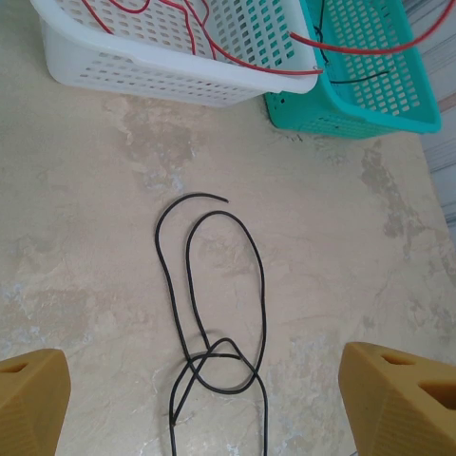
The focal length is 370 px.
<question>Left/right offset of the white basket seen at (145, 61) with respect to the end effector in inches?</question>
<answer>Left: 1.4 in.</answer>
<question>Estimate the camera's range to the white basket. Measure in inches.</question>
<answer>9.6 in.</answer>
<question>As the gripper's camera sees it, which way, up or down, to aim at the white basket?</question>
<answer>Up.</answer>
